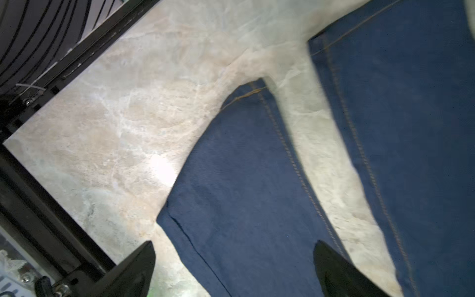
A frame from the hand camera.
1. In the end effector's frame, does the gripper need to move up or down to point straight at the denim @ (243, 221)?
Down
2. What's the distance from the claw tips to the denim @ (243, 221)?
Around 0.111 meters
